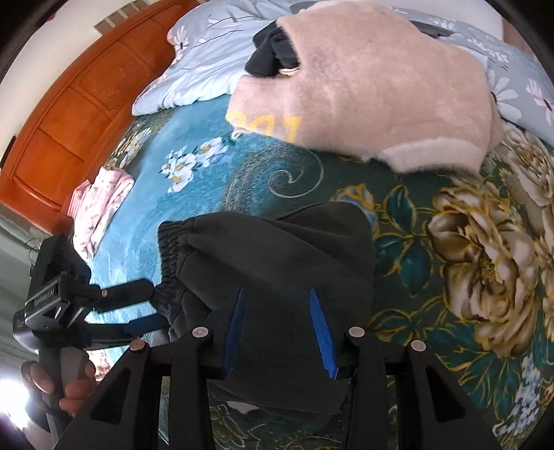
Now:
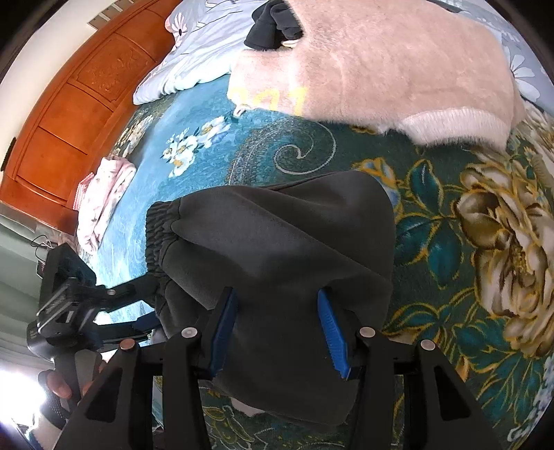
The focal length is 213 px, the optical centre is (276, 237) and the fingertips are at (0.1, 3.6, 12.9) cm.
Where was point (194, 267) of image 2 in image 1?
[206, 276]
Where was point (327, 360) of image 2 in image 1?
[318, 360]
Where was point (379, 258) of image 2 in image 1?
[361, 271]
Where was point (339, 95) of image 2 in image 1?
[328, 126]
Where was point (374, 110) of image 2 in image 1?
[359, 141]
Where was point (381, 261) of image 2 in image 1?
[363, 274]
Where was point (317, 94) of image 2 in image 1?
[309, 124]
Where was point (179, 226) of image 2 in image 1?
[194, 240]
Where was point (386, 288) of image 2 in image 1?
[368, 297]
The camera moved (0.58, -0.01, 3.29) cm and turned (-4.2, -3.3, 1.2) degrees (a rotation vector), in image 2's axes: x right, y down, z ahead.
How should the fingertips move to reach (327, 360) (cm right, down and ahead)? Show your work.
Same point in image 1: (318, 360)
Lens distortion: too large to triangulate
Depth by eye ≈ 11.6 cm
Right of the camera ≈ 3.3 cm
Down from the camera ≈ 7.8 cm
From the fingertips = (right, down, depth) - fingertips = (3.3, 7.8, 11.6) - (0.1, 3.6, 12.9) = (3.2, 4.2, -1.3) cm
Would closing now pinch that exact spot? no
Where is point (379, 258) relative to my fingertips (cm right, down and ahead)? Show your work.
Same point in image 1: (361, 271)
Lens distortion: too large to triangulate
Depth by eye ≈ 12.7 cm
Right of the camera ≈ 6.7 cm
Down from the camera ≈ 1.3 cm
From the fingertips = (right, down, depth) - fingertips = (6.7, 1.3, 12.7) - (0.1, 3.6, 12.9) = (6.6, -2.3, -0.2) cm
Would closing now pinch that exact spot? no
